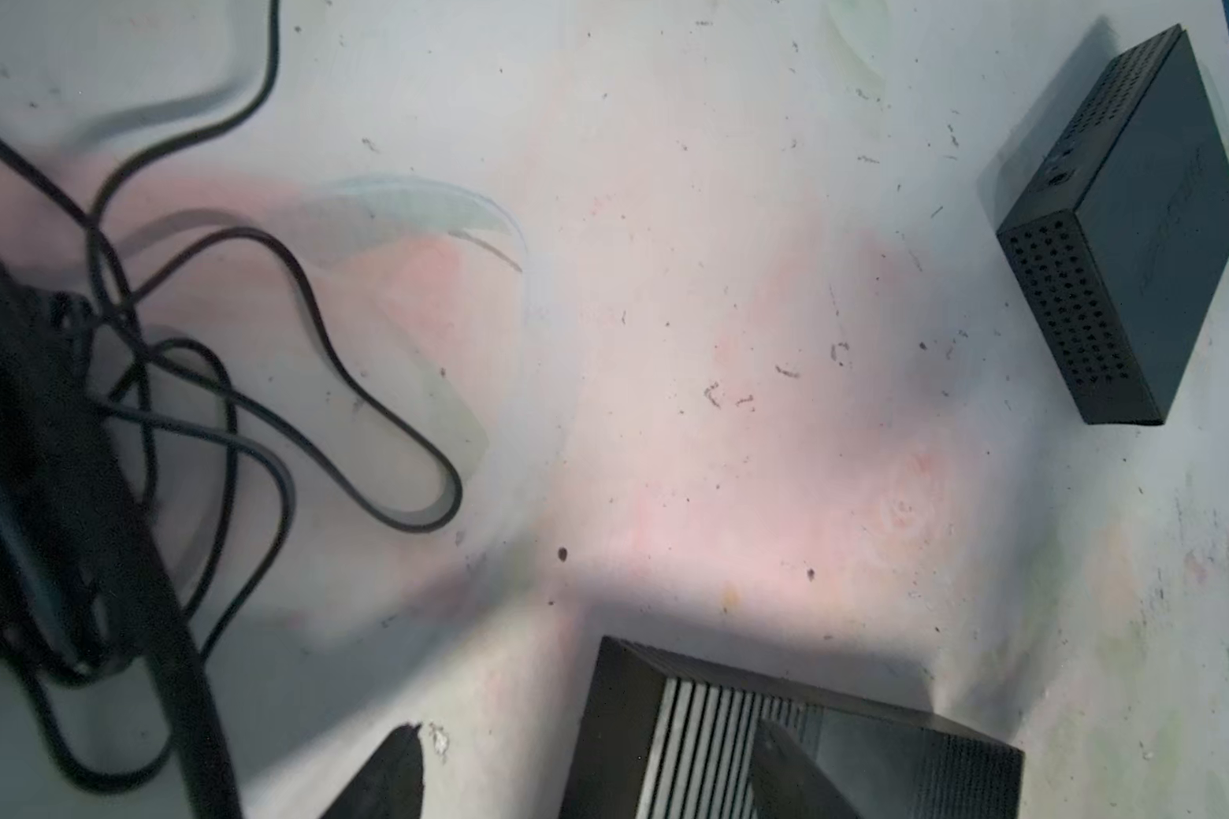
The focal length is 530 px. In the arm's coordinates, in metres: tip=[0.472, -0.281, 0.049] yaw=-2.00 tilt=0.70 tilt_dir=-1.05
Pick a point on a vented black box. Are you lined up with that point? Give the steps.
Vented black box: at (1119, 227)
Going straight down, the gripper lands at: (512, 684)
Error right in the image ≈ 0.247 m
Error up in the image ≈ 0.141 m
Image right, in the arm's axes = (cos(yaw), sin(yaw)) = (cos(-2.00), sin(-2.00)) = (-0.416, -0.909)
Image up, in the arm's axes = (-sin(yaw), cos(yaw)) = (0.909, -0.416)
Move = error right · image right + error up · image up = 0.247 · (-0.416, -0.909) + 0.141 · (0.909, -0.416) = (0.025, -0.283) m
Target = tip + move = (0.472, -0.281) + (0.025, -0.283) = (0.497, -0.564) m
Distance to move = √(0.025² + (-0.283)²) = 0.284 m
Lined up (within 0.02 m)? 0.284 ≥ 0.02, so no
